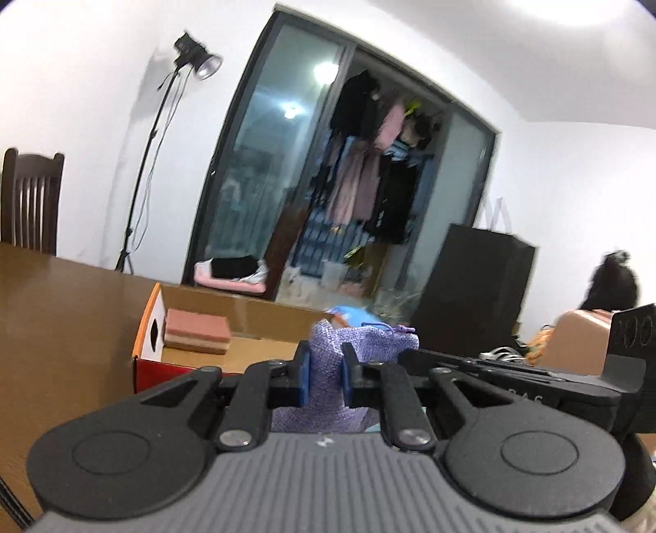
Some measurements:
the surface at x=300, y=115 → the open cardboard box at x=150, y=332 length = 2.00 m
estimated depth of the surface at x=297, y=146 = 2.01 m
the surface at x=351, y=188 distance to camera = 3.23 m
